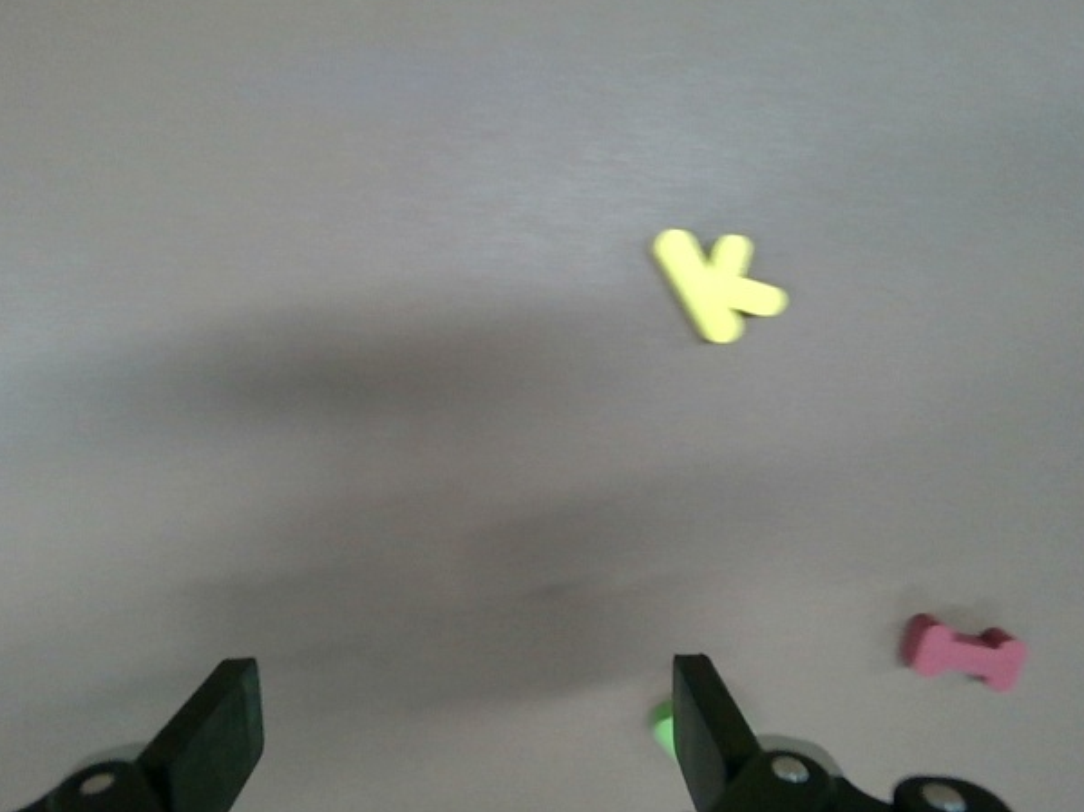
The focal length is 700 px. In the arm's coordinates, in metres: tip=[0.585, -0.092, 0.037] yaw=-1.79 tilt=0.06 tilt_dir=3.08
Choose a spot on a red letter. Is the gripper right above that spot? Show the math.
Red letter: at (963, 651)
Where the gripper would land: (474, 592)
Offset right in the picture ≈ 0.146 m
Offset up in the picture ≈ -0.020 m
Picture right, in the arm's axes = (cos(yaw), sin(yaw)) = (cos(-1.79), sin(-1.79)) = (-0.217, -0.976)
Picture up, in the arm's axes = (-sin(yaw), cos(yaw)) = (0.976, -0.217)
Move = offset right × picture right + offset up × picture up = 0.146 × (-0.217, -0.976) + (-0.020) × (0.976, -0.217) = (-0.051, -0.138) m
Target = tip + move = (0.585, -0.092) + (-0.051, -0.138) = (0.534, -0.230) m
Distance to move = √((-0.051)² + (-0.138)²) = 0.147 m
Lined up (within 0.02 m)? 0.147 ≥ 0.02, so no
